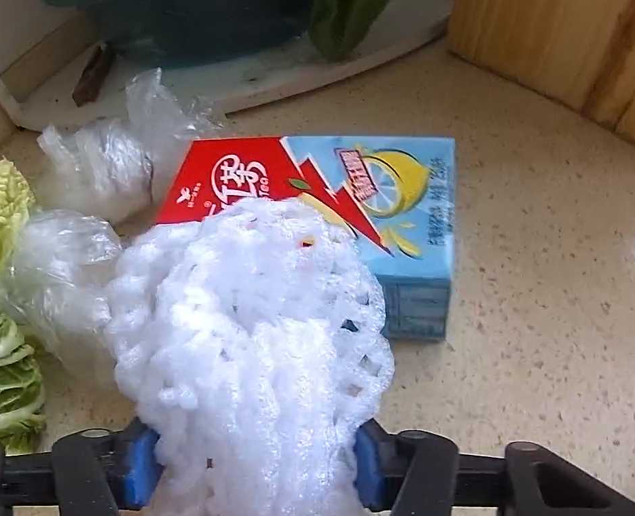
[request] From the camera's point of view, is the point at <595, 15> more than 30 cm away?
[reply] no
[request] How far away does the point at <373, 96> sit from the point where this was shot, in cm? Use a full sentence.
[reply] Looking through the camera, the point at <373, 96> is about 27 cm away.
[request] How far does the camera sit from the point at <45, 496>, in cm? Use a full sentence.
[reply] The estimated depth of the point at <45, 496> from the camera is 7 cm.
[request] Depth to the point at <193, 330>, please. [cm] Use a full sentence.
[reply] The point at <193, 330> has a depth from the camera of 10 cm.
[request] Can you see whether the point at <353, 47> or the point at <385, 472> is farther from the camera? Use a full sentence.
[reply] Comparing the point at <385, 472> and the point at <353, 47>, the more distant object is the point at <353, 47>.
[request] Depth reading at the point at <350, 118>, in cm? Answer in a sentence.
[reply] The distance between the camera and the point at <350, 118> comes out to 26 cm.
